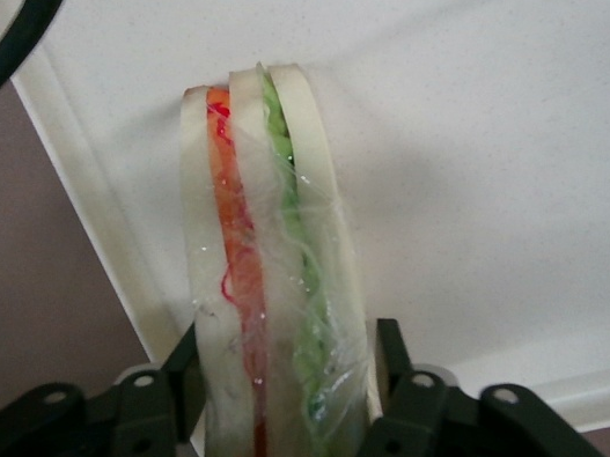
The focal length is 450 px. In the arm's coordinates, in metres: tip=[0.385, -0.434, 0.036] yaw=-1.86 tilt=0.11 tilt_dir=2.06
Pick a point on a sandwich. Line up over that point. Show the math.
Sandwich: pixel (265, 245)
Where the gripper would land: (298, 337)
Offset right in the image ≈ -0.004 m
Offset up in the image ≈ 0.046 m
Image right, in the arm's axes = (cos(yaw), sin(yaw)) = (cos(-1.86), sin(-1.86)) = (-0.285, -0.958)
Image up, in the arm's axes = (-sin(yaw), cos(yaw)) = (0.958, -0.285)
Move = offset right * image right + offset up * image up = -0.004 * (-0.285, -0.958) + 0.046 * (0.958, -0.285) = (0.045, -0.009) m
Target = tip + move = (0.385, -0.434) + (0.045, -0.009) = (0.430, -0.443) m
Distance to move = sqrt(0.045^2 + (-0.009)^2) = 0.046 m
Lined up before moving (within 0.02 m)? 0.046 >= 0.02, so no
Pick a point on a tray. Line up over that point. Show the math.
Tray: pixel (514, 131)
Where the gripper would land: (298, 337)
Offset right in the image ≈ 0.080 m
Offset up in the image ≈ 0.072 m
Image right, in the arm's axes = (cos(yaw), sin(yaw)) = (cos(-1.86), sin(-1.86)) = (-0.285, -0.958)
Image up, in the arm's axes = (-sin(yaw), cos(yaw)) = (0.958, -0.285)
Move = offset right * image right + offset up * image up = 0.080 * (-0.285, -0.958) + 0.072 * (0.958, -0.285) = (0.046, -0.097) m
Target = tip + move = (0.385, -0.434) + (0.046, -0.097) = (0.431, -0.531) m
Distance to move = sqrt(0.046^2 + (-0.097)^2) = 0.107 m
Lined up before moving (within 0.02 m)? 0.107 >= 0.02, so no
